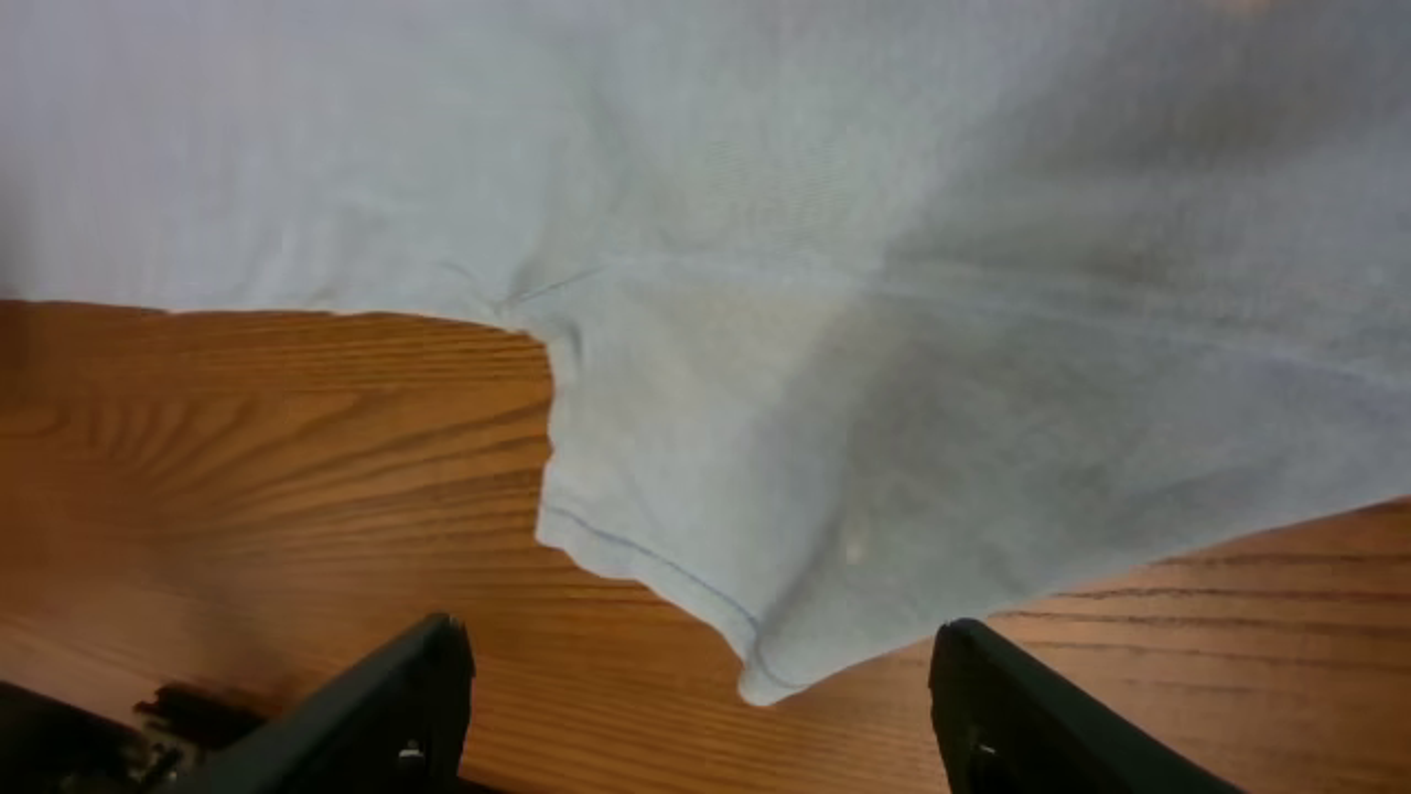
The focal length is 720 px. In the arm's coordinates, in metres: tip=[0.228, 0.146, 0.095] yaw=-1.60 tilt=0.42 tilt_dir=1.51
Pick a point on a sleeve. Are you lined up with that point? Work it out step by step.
Sleeve: pixel (885, 378)
Spot straight below the gripper: (866, 381)
Gap right in the image ≈ 0.004 m
Gap up in the image ≈ 0.001 m
Image right, in the arm's axes = (cos(yaw), sin(yaw)) = (cos(-1.60), sin(-1.60)) = (-0.029, -1.000)
Image up, in the arm's axes = (-sin(yaw), cos(yaw)) = (1.000, -0.029)
Move = gap right × image right + gap up × image up = 0.004 × (-0.029, -1.000) + 0.001 × (1.000, -0.029) = (0.001, -0.004) m
Target = tip + move = (0.228, 0.146) + (0.001, -0.004) = (0.229, 0.142) m
Length of the move = √(0.001² + (-0.004)²) = 0.004 m
Lined up (within 0.02 m)? 0.004 < 0.02, so yes
